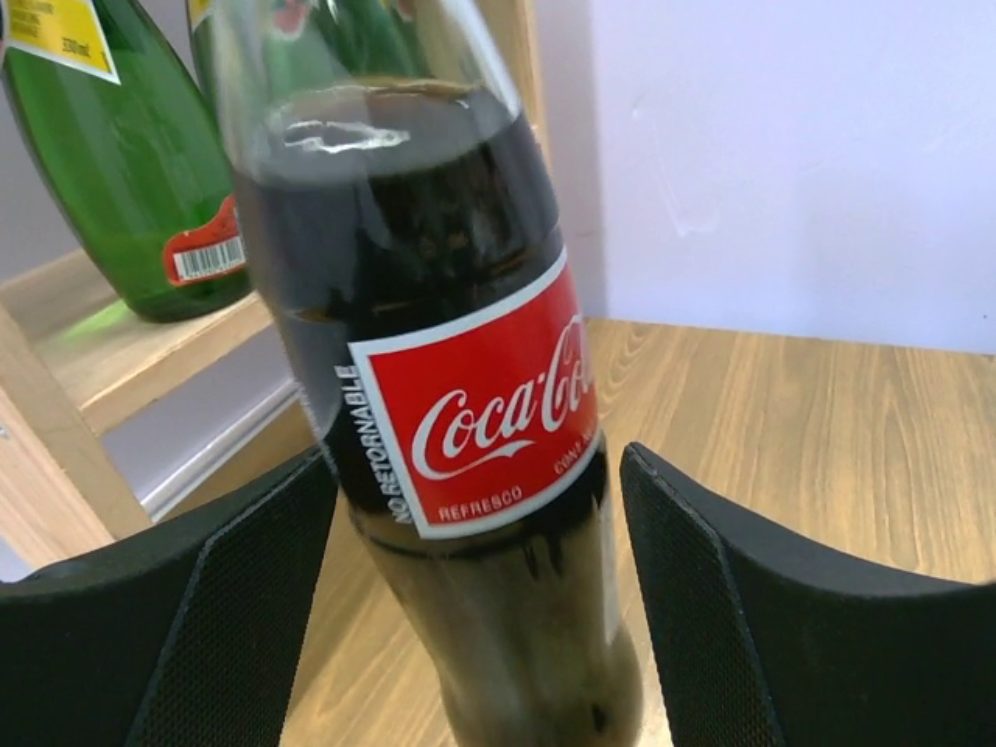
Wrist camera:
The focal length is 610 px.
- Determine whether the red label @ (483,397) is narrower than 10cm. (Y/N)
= Y
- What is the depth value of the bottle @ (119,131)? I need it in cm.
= 21.7
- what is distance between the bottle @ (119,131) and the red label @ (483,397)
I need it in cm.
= 19.7
